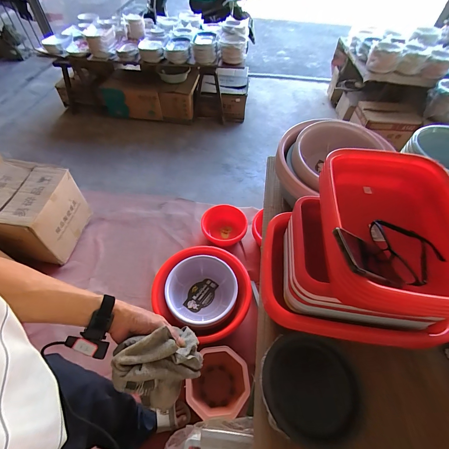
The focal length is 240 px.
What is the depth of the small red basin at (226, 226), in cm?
164.9
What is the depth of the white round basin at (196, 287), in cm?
126.5
